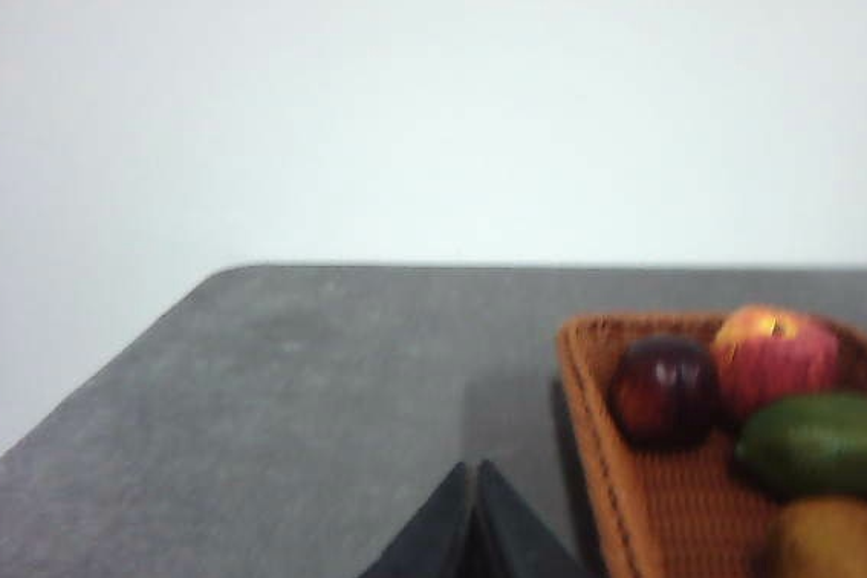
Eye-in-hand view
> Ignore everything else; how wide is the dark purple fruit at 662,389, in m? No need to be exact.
0.06 meters.
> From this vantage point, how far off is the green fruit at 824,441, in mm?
339 millimeters.
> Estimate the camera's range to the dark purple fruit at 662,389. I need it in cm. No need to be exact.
38 centimeters.
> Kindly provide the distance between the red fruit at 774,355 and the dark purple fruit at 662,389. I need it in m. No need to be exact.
0.07 meters.
